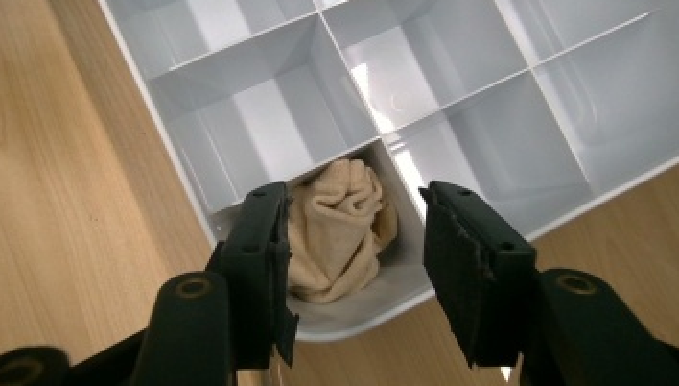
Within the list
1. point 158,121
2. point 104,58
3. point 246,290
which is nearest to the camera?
point 246,290

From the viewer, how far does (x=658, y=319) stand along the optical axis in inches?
10.01

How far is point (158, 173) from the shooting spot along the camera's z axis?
22.0 centimetres

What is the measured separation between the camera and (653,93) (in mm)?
223

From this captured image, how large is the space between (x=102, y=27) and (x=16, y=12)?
0.045 metres

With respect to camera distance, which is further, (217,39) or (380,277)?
(217,39)

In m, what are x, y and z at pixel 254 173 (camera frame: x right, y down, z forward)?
(-0.046, -0.010, 0.224)

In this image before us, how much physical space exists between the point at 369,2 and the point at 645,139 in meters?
0.158

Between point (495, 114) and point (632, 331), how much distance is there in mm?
187

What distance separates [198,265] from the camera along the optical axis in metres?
0.219

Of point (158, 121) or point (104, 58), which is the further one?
point (104, 58)

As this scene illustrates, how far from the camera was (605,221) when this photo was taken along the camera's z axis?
10.00 inches

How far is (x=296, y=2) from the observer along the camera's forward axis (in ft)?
0.688

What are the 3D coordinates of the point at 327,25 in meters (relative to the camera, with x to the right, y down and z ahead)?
(-0.006, -0.073, 0.179)

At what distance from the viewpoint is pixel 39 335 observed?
20.4 cm

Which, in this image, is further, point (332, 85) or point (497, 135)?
point (497, 135)

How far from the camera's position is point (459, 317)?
3.18 inches

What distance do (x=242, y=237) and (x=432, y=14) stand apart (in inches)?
8.23

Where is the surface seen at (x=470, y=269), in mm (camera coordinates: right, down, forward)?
(23, 14, 76)

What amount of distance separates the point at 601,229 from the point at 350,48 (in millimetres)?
183

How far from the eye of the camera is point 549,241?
9.76 inches

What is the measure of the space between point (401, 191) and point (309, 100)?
81mm

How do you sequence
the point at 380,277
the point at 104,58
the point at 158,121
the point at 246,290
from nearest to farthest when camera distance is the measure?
the point at 246,290 → the point at 158,121 → the point at 380,277 → the point at 104,58
